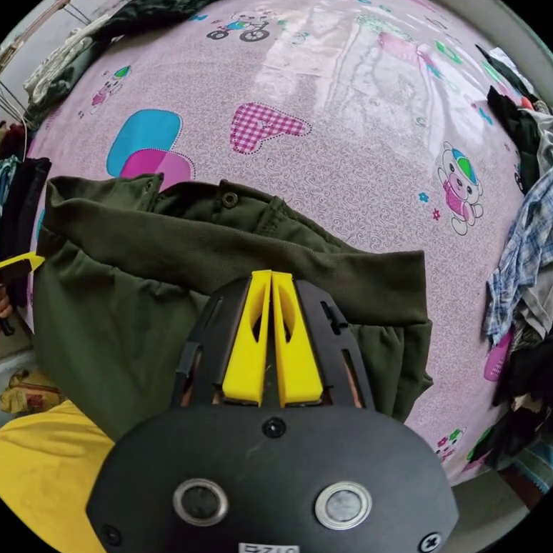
Query: Depth estimate for the spot at pixel (143, 109), please. Give it in centimetres. A rough figure will do. Just the number.
Result: 22
Query: the depth at the spot at pixel (94, 216) (centimetres)? A rough figure will do. Just the number.
Result: 15
Query: Work out how far the spot at pixel (413, 274) is from the camera's viewpoint. Give it in centimetres. A rough figure will do. Just the number.
Result: 17
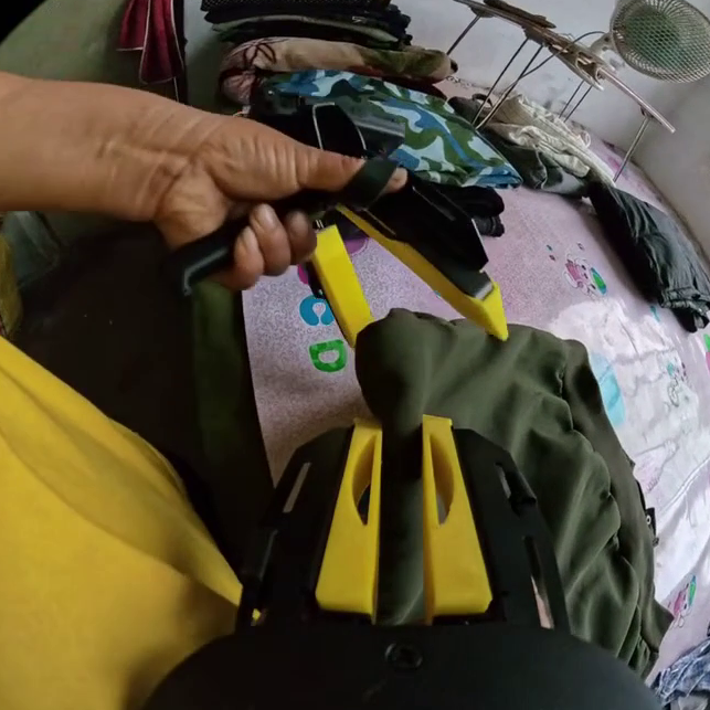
Query: Depth estimate for the spot at pixel (613, 310), please. Give it in centimetres. A rough figure will do. Just the number.
Result: 50
Query: the depth at the spot at pixel (459, 163) (centimetres)? A rough figure will do. Just the number.
Result: 37
Query: Work out how far the spot at pixel (483, 572) is from the camera's viewpoint. Give it in centimetres. A rough figure will do. Just the number.
Result: 5
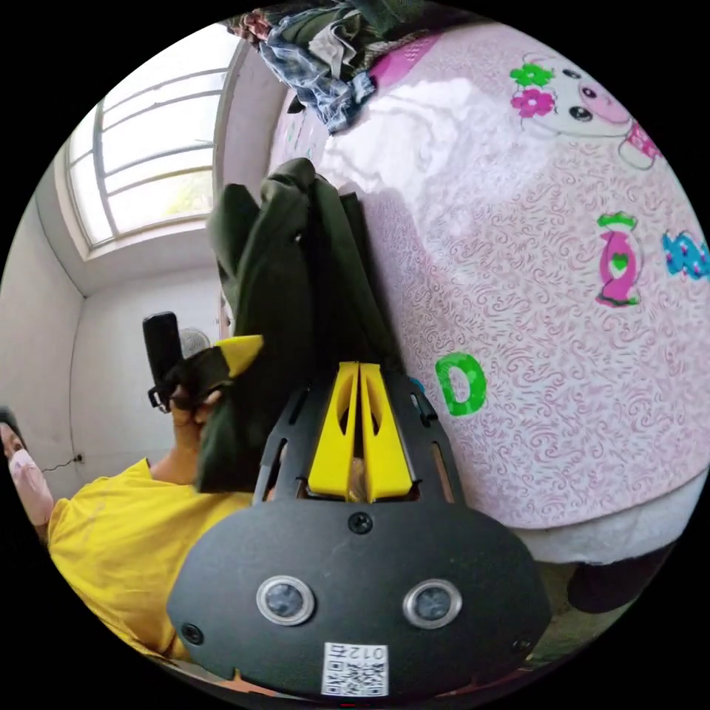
Query: Depth estimate for the spot at pixel (428, 463), please. Give it in centimetres. A rough figure will do. Just the number.
Result: 6
Query: the depth at the spot at pixel (478, 347) (centimetres)? A rough figure will do. Just the number.
Result: 11
Query: Work out how far the spot at pixel (464, 237) is from the camera's viewpoint. Give it in centimetres. A rough figure will do. Just the number.
Result: 10
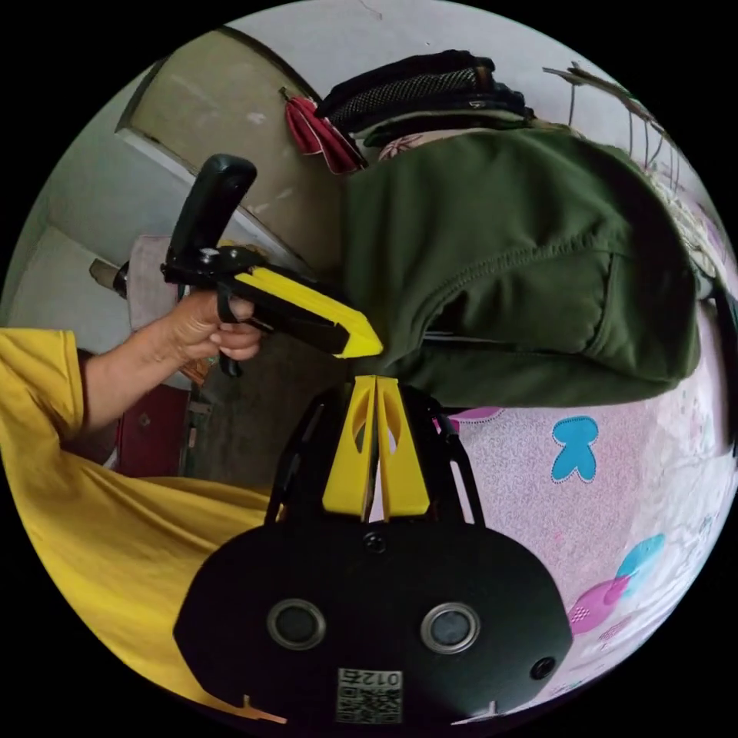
Query: Depth estimate for the spot at pixel (299, 445), please. Give it in centimetres. A rough figure will do. Just the number.
Result: 8
Query: the depth at the spot at pixel (345, 488) (centimetres)? A rough figure will do. Just the number.
Result: 6
Query: Work out how far the spot at pixel (477, 441) is from the camera's viewpoint. Give it in centimetres. A rough figure will do. Just the number.
Result: 28
